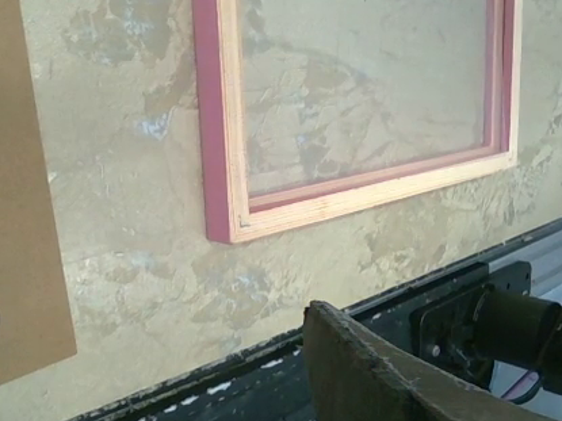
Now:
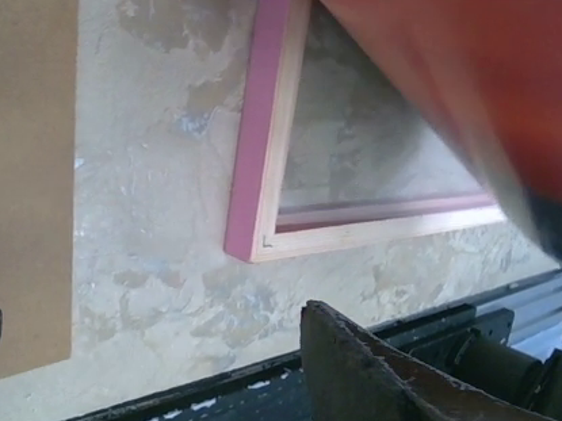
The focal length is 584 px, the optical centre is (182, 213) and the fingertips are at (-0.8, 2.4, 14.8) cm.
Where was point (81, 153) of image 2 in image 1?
[53, 167]
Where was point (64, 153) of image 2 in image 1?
[37, 169]
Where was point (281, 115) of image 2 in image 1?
[232, 104]
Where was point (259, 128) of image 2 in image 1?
[215, 119]
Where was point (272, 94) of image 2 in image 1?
[220, 85]
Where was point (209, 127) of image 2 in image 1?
[169, 127]
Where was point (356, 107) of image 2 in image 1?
[313, 88]
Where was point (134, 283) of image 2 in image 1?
[126, 278]
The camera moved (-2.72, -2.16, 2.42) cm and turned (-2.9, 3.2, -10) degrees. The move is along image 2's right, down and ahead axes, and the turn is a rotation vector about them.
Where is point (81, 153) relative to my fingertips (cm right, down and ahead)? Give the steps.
Match in image 1: (53, 167)
Lens distortion: small
Without the rotation = (53, 167) rotated by (2.9, -3.2, 10) degrees = (30, 111)
Disparity in x = 30 - 81 = -51 px
Pixels from centre = 30 - 182 = -152 px
Depth = (focal length × move right - pixels from centre × move ahead) / disparity = (584 × (-2.72) - (-152) × 2.42) / (-51) = (-1588.48 - (-367.84)) / (-51) = -1220.64 / (-51) = 23.9 cm
Right of the camera = (x - centre x) × depth / focal length = (81 - 182) × 23.9 / 584 = -4.1 cm
Down from the camera = (y - centre y) × depth / focal length = (153 - 213) × 23.9 / 584 = -2.5 cm
From the fingertips = (right, down, depth) - fingertips = (-4.1, -2.5, 23.9) - (-0.8, 2.4, 14.8) = (-3.3, -4.9, 9.1) cm
Would closing now pinch that exact spot? no
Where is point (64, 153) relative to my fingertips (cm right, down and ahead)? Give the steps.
Match in image 1: (37, 169)
Lens distortion: small
Without the rotation = (37, 169) rotated by (2.9, -3.2, 10) degrees = (14, 110)
Disparity in x = 14 - 64 = -50 px
Pixels from centre = 14 - 182 = -168 px
Depth = (focal length × move right - pixels from centre × move ahead) / disparity = (584 × (-2.72) - (-168) × 2.42) / (-50) = (-1588.48 - (-406.56)) / (-50) = -1181.92 / (-50) = 23.6 cm
Right of the camera = (x - centre x) × depth / focal length = (64 - 182) × 23.6 / 584 = -4.8 cm
Down from the camera = (y - centre y) × depth / focal length = (153 - 213) × 23.6 / 584 = -2.4 cm
From the fingertips = (right, down, depth) - fingertips = (-4.8, -2.4, 23.6) - (-0.8, 2.4, 14.8) = (-4.0, -4.8, 8.8) cm
Would closing now pinch that exact spot? no
